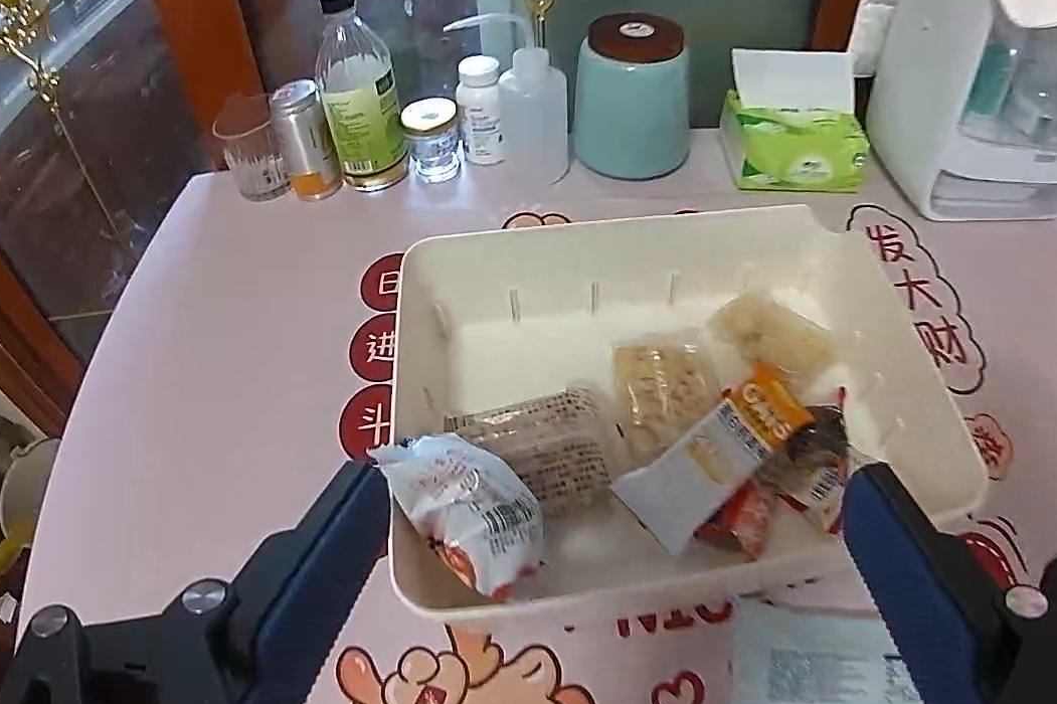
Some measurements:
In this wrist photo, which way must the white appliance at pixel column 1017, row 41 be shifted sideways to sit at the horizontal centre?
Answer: left
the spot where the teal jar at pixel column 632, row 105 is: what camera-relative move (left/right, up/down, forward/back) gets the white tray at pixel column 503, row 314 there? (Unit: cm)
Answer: right 10 cm, up 18 cm and forward 7 cm
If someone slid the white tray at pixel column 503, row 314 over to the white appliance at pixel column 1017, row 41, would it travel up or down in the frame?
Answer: up
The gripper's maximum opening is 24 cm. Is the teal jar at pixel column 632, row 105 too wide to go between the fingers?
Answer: no
